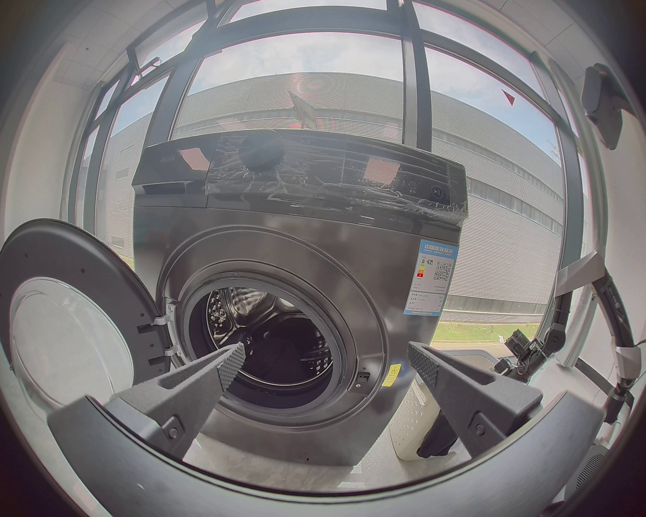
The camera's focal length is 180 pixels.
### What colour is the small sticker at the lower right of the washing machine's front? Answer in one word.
Yellow

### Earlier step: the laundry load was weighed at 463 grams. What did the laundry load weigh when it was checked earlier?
463 grams

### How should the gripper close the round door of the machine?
Push it gently on its hinge until it latches.

### Camera-wise, point (344, 325) or point (447, 380), which is closer?
point (447, 380)

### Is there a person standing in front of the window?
No, nobody is there.

